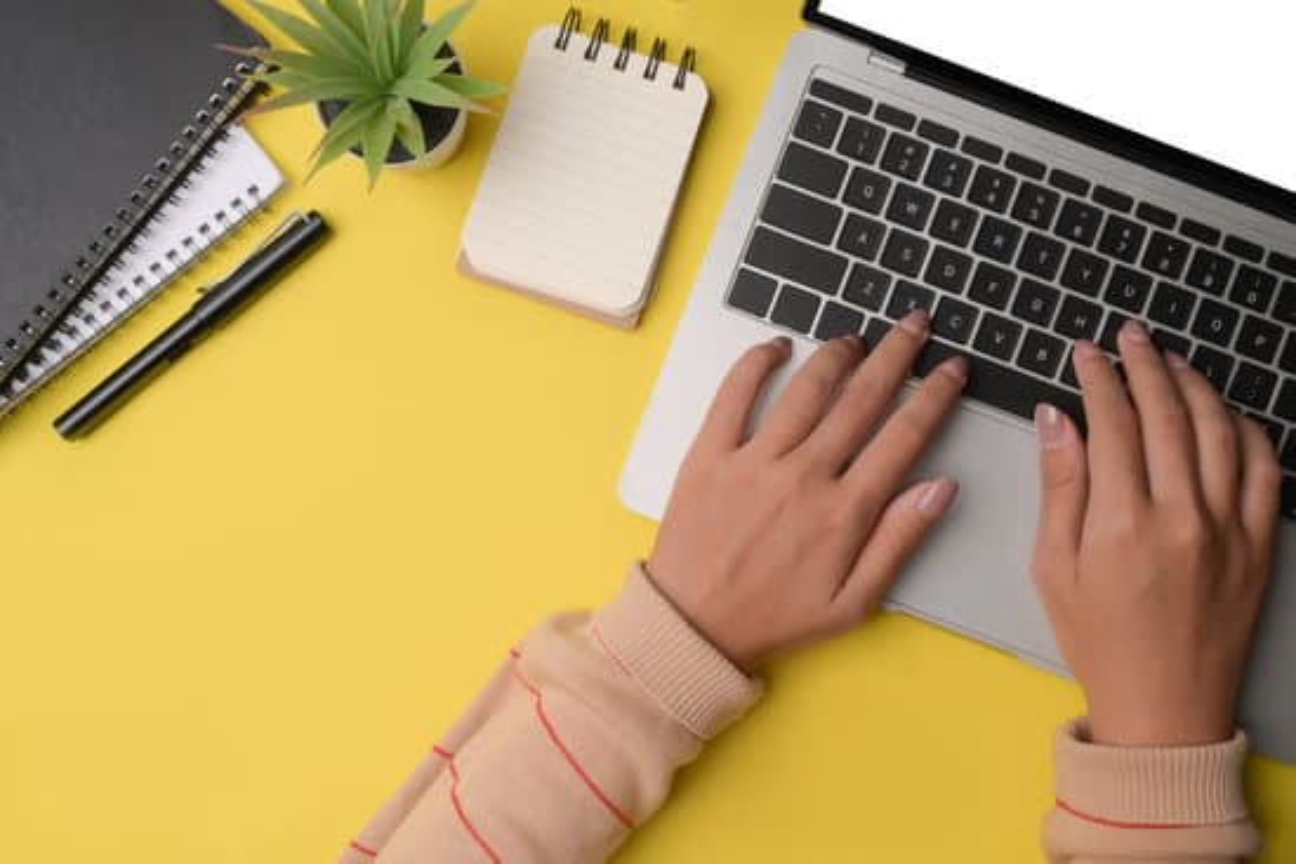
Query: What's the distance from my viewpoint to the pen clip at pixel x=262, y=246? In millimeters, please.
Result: 760
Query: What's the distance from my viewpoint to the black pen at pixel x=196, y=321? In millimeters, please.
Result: 751
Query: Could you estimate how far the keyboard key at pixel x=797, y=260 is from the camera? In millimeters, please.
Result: 726
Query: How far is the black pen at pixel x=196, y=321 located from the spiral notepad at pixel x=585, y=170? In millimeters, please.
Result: 177
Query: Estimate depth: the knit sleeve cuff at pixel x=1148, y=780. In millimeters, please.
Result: 700
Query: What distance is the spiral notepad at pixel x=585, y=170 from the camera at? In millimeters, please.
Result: 739
